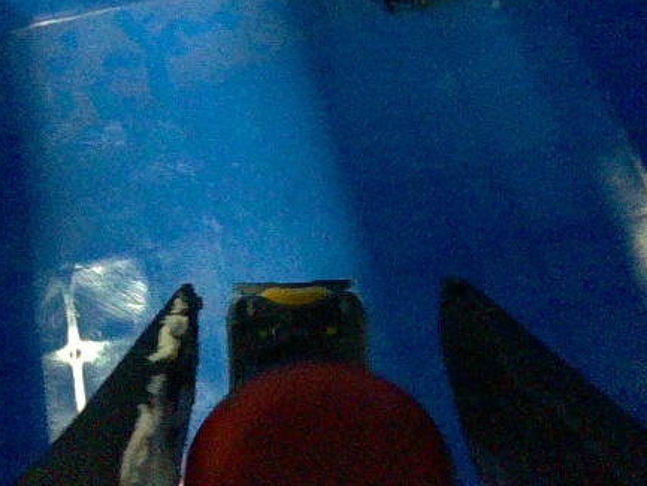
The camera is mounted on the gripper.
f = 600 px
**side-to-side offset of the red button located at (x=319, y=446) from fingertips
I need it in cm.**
0.3 cm to the left.

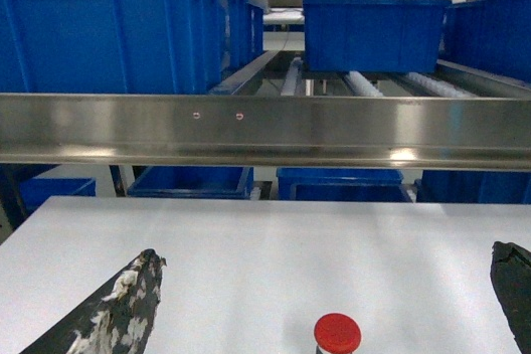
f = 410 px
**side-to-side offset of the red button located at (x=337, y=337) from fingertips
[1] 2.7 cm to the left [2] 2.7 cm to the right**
[2]

